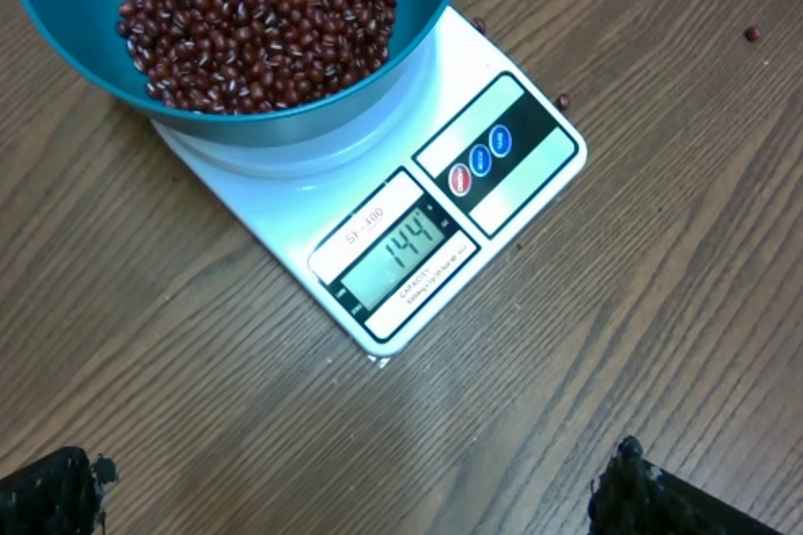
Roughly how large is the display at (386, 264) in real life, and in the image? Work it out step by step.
Actual span ≈ 5.1 cm
Edges: (355, 296), (430, 221)
Apparent span = √((430 − 355)² + (296 − 221)²) = 106 px
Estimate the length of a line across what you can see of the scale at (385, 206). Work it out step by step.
Actual span ≈ 15.3 cm
Edges: (267, 248), (486, 38)
Apparent span = √((486 − 267)² + (248 − 38)²) = 303 px
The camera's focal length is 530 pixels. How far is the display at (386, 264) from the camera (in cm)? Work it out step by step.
Distance from the camera = focal length × actual span / apparent span = 530 × 5.1 / 106 = 25.5 cm
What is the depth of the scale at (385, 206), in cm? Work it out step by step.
Distance from the camera = focal length × actual span / apparent span = 530 × 15.3 / 303 = 26.8 cm
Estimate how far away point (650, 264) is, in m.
0.27
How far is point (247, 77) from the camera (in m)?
0.23
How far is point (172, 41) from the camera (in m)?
0.23
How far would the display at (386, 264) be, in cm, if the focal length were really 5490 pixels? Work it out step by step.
Distance from the camera = focal length × actual span / apparent span = 5490 × 5.1 / 106 = 264.1 cm
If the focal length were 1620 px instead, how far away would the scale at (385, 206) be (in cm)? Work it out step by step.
Distance from the camera = focal length × actual span / apparent span = 1620 × 15.3 / 303 = 81.8 cm
